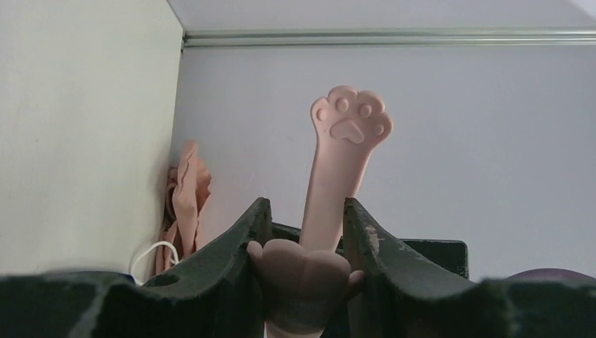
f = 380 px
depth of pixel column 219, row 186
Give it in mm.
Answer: 751 millimetres
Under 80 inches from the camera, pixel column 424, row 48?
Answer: yes
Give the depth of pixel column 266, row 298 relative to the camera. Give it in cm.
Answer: 12 centimetres
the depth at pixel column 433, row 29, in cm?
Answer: 78 centimetres
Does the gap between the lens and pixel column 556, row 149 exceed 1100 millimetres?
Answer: no
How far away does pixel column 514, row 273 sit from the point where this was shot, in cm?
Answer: 68 centimetres
